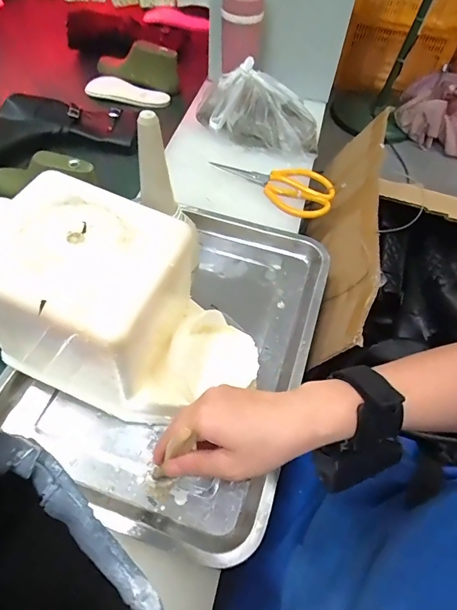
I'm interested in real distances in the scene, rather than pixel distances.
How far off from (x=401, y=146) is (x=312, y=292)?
2.02m

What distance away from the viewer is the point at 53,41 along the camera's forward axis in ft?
3.07

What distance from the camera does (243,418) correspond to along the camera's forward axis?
11.42 inches

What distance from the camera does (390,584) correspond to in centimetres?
24.4

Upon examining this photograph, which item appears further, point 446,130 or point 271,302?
point 446,130

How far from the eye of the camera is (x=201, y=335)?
1.298ft

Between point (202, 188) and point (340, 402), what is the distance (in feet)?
1.40

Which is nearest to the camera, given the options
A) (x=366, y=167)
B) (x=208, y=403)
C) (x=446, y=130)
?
(x=208, y=403)

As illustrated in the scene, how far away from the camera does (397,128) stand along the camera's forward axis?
221.9 cm

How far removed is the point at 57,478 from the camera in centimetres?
18.0

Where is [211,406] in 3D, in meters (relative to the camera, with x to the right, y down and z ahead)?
(-0.013, 0.073, 0.291)

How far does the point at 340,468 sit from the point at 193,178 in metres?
0.47

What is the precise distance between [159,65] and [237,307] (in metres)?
0.58

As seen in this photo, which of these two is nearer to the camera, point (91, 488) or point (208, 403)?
point (208, 403)

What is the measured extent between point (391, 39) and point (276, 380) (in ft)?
8.32

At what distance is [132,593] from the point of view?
0.18 meters

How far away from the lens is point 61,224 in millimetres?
321

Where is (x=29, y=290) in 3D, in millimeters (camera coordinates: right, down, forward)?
(-141, -10, 287)

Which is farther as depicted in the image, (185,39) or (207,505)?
(185,39)

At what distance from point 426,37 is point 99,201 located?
2581 millimetres

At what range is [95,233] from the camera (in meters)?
0.32

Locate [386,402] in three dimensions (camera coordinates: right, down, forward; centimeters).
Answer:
(10.9, 6.7, 28.1)

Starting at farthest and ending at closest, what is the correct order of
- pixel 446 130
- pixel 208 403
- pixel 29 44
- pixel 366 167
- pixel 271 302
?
pixel 446 130 → pixel 29 44 → pixel 366 167 → pixel 271 302 → pixel 208 403
